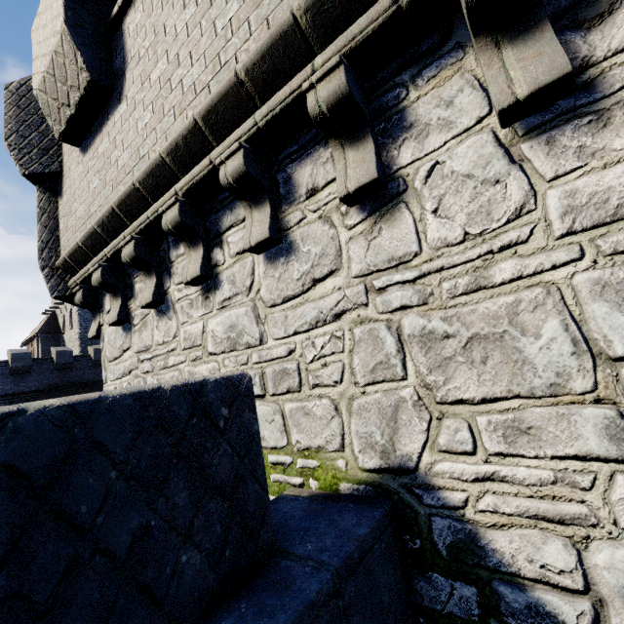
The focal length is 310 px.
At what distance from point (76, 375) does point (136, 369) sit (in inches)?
1301

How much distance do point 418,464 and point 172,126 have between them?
12.2ft

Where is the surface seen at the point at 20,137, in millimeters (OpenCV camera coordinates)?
(-4890, -2924, 5242)

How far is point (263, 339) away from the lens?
111 inches

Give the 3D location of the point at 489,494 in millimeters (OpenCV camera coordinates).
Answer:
(987, 1014, 1730)

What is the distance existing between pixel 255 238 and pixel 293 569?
2251 mm

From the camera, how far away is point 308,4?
2080 mm

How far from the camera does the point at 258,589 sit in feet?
4.65

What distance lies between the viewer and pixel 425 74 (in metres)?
2.01

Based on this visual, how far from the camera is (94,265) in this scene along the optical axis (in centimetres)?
450

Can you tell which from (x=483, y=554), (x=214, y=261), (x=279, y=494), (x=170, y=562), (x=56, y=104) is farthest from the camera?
(x=56, y=104)

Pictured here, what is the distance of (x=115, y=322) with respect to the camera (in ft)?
14.3

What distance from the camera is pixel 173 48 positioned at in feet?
10.5

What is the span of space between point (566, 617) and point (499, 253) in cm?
184

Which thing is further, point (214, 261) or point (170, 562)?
point (214, 261)

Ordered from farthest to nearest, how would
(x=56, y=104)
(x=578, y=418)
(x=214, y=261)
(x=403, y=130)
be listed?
(x=56, y=104)
(x=214, y=261)
(x=403, y=130)
(x=578, y=418)

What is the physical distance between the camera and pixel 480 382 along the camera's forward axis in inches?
69.9

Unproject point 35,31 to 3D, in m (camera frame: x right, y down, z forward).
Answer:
(-4.01, -4.07, 4.53)

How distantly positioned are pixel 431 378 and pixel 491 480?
0.61 m

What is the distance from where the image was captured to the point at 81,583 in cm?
104

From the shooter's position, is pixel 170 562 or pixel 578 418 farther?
pixel 578 418

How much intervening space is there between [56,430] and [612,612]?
8.15ft

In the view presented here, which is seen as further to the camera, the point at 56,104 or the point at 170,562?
the point at 56,104
